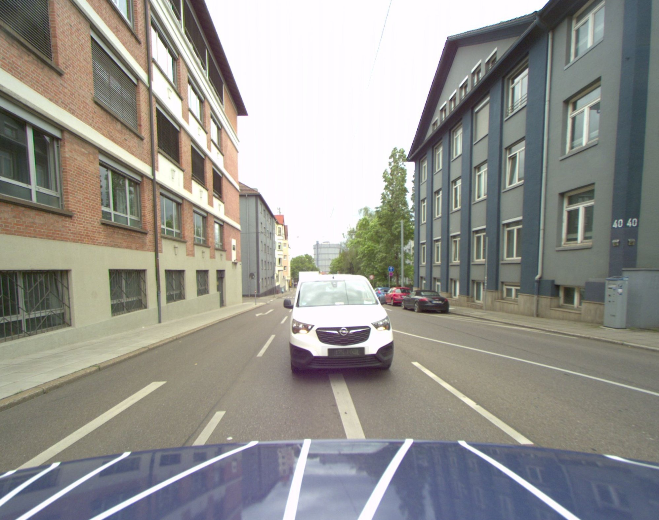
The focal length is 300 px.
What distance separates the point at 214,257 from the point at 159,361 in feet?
46.5

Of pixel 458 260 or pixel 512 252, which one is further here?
pixel 458 260

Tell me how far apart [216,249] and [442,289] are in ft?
56.6

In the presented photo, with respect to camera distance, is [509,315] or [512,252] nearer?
[509,315]

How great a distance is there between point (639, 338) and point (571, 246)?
15.7ft

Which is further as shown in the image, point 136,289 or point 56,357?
point 136,289

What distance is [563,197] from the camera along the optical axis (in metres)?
13.6

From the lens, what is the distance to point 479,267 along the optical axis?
19335 millimetres

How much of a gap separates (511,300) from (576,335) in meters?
6.69

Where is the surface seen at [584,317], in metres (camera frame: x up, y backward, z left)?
(-2.22, -11.88, -9.47)

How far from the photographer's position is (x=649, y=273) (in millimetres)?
10028

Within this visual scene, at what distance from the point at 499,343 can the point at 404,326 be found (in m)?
3.66

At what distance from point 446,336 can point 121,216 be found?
1249 centimetres

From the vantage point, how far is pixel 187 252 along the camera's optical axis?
15819 millimetres

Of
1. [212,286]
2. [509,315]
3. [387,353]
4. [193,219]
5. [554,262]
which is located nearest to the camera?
[387,353]

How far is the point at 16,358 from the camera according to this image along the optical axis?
593 centimetres

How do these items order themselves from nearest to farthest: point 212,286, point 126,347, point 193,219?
point 126,347 < point 193,219 < point 212,286

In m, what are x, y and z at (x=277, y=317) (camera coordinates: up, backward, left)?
(-3.20, -16.21, 2.96)

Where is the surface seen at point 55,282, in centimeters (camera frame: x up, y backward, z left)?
(-60, -752, 738)

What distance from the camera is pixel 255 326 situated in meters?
12.7

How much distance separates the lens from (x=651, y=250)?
35.6 ft

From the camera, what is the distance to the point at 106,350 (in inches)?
295

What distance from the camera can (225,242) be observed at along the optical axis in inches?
917
